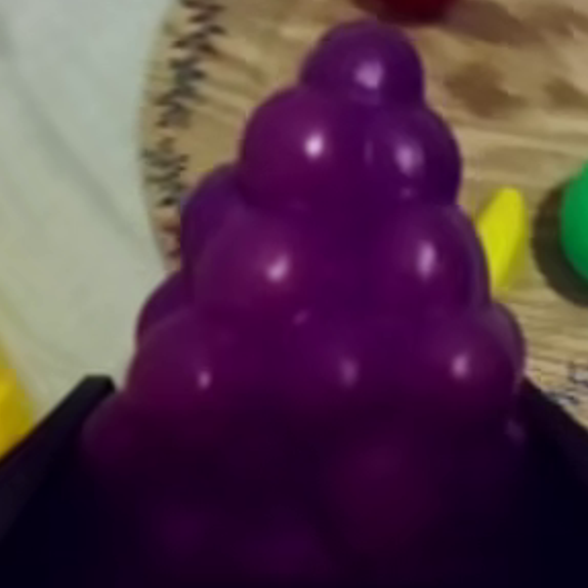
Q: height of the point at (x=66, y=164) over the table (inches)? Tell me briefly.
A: Measured up from the table, the point at (x=66, y=164) is at 0.0in.
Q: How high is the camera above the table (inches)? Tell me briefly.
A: The lens's height over the table is 14.9in.
